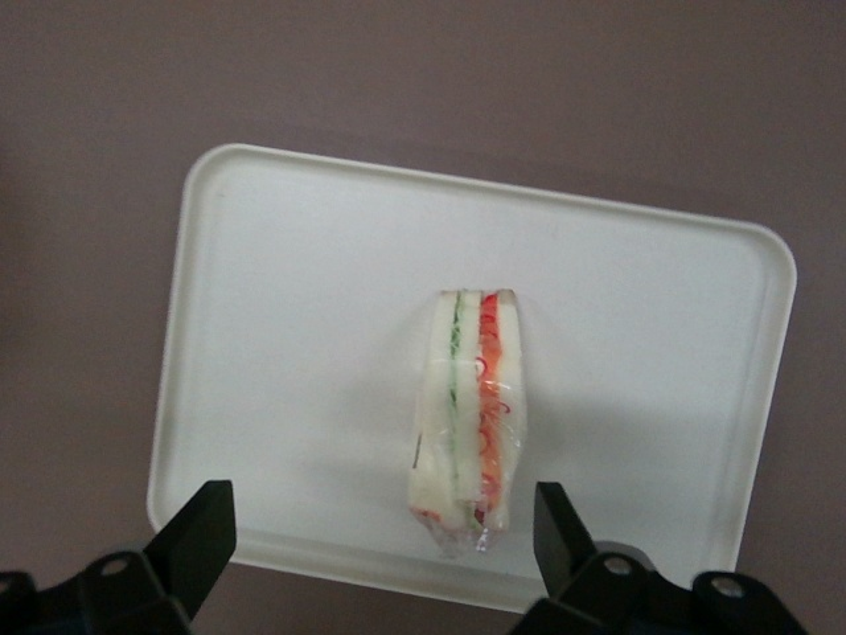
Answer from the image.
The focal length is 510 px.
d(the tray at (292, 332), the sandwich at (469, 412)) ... 5.2 in
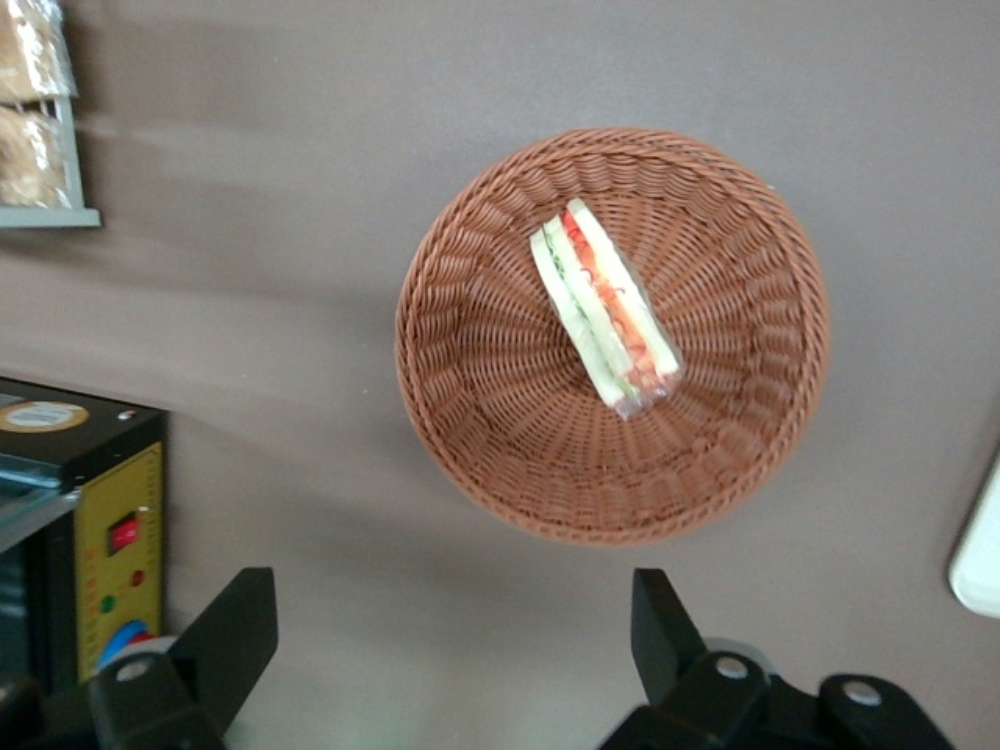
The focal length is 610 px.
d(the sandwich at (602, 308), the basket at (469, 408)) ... 6.2 in
